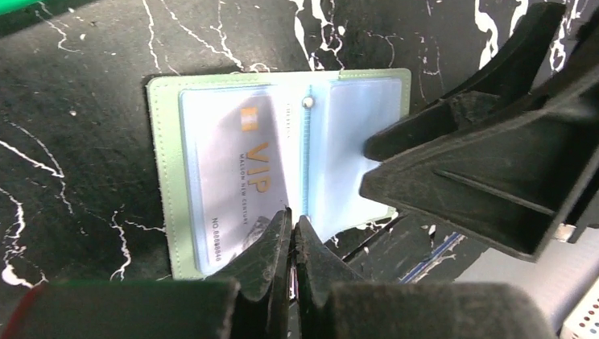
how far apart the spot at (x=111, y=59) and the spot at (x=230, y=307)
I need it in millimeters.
about 135 millimeters
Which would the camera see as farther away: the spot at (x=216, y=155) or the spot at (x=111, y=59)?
the spot at (x=216, y=155)
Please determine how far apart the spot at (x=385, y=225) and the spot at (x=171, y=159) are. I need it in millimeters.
about 168 millimeters
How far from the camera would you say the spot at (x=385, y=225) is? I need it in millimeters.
about 262 millimeters
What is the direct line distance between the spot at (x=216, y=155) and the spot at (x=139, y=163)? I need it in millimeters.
about 34 millimeters
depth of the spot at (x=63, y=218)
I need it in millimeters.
about 145 millimeters
